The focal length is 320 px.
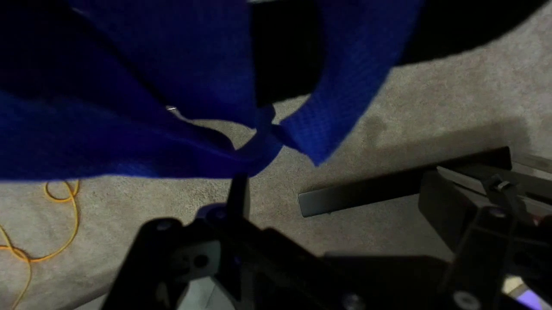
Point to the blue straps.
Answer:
[336, 99]

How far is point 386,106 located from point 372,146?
0.135 metres

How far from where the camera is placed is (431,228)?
3.464 feet

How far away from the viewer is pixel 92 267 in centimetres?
108.9

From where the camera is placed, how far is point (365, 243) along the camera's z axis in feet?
3.496

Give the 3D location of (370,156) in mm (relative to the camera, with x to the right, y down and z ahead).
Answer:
(299, 3, 1027)

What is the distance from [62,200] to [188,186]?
1.369 feet

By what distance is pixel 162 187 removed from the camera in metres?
1.068

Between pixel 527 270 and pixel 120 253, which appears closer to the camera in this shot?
pixel 527 270

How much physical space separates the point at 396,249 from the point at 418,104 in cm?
48.8

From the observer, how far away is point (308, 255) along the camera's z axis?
0.087 meters

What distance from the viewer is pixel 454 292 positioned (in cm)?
7.1

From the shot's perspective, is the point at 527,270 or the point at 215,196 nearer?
the point at 527,270

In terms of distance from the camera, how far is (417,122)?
1014 mm

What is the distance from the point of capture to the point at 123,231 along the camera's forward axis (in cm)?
108.0

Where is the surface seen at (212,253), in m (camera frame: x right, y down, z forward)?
(-0.024, 0.036, 0.115)

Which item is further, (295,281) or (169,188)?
(169,188)

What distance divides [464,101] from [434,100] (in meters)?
0.096
